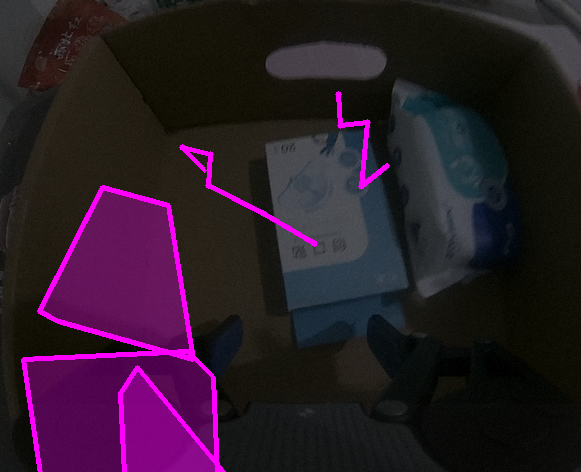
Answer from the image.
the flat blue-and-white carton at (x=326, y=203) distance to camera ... 18 cm
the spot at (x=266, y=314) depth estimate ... 19 cm
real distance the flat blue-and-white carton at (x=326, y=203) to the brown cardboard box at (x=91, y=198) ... 14 cm
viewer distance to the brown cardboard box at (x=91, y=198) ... 14 cm
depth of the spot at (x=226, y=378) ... 18 cm
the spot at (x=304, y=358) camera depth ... 18 cm
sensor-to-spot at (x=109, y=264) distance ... 16 cm
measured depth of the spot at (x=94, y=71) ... 13 cm
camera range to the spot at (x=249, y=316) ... 19 cm
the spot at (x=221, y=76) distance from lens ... 18 cm
